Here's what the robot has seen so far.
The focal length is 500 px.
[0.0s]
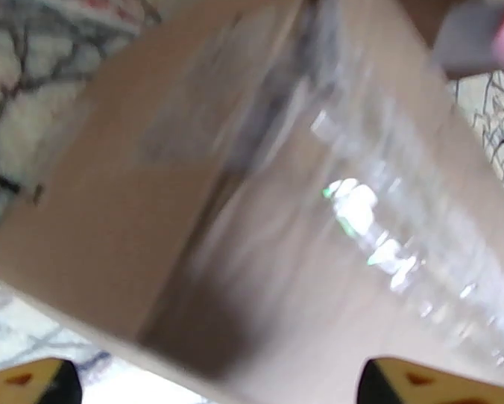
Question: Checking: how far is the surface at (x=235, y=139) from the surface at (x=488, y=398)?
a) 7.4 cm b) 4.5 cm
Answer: a

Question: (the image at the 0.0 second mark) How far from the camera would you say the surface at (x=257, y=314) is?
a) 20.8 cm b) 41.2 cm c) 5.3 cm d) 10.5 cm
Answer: d

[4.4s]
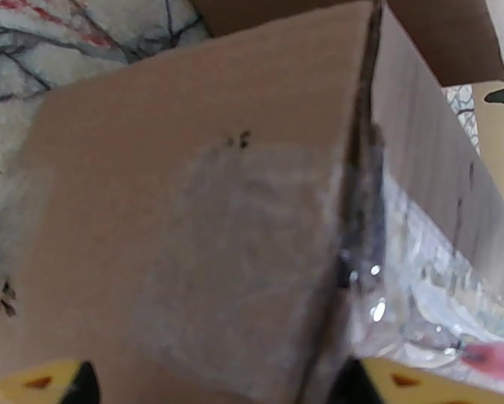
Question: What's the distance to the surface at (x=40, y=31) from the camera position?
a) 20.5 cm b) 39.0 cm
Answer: a

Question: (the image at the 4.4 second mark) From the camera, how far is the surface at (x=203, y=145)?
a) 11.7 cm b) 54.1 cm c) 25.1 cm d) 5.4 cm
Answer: a

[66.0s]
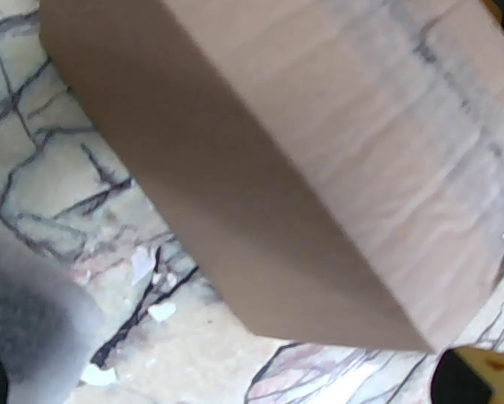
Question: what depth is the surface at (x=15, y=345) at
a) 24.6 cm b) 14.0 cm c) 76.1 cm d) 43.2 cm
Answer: b

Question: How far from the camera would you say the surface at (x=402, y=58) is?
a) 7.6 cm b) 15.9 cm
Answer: b

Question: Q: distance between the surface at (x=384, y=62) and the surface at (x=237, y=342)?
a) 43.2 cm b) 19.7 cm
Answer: b

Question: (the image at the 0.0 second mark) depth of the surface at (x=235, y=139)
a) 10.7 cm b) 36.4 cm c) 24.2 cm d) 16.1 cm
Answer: a

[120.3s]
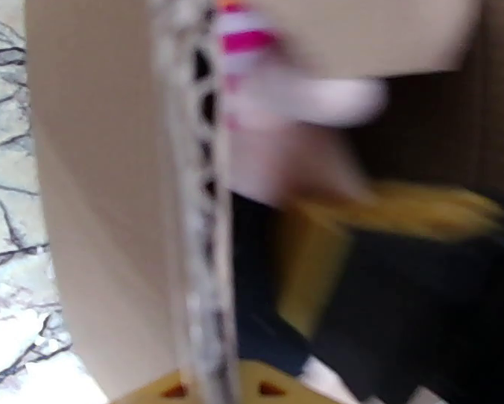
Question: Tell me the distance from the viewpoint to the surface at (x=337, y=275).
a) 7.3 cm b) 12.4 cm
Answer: b

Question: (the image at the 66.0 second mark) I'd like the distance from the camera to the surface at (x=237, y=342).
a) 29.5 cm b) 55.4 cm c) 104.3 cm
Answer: a

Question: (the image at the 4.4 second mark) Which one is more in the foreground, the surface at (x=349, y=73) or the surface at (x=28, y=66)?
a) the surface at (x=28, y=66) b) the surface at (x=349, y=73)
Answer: b

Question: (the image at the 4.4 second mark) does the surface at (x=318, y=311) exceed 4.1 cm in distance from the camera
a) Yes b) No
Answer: a

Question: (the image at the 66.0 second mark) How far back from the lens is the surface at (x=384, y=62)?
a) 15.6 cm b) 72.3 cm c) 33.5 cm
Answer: a

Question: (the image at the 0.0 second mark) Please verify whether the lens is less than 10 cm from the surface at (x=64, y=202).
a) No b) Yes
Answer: a

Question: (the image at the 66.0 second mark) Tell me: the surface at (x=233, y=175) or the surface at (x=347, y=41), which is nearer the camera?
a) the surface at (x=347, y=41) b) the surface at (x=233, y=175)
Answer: a

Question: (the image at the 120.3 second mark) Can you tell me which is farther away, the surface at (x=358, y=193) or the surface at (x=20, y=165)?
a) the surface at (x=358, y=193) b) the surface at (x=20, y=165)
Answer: b

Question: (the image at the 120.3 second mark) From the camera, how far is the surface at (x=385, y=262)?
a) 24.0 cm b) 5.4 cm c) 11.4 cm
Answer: c

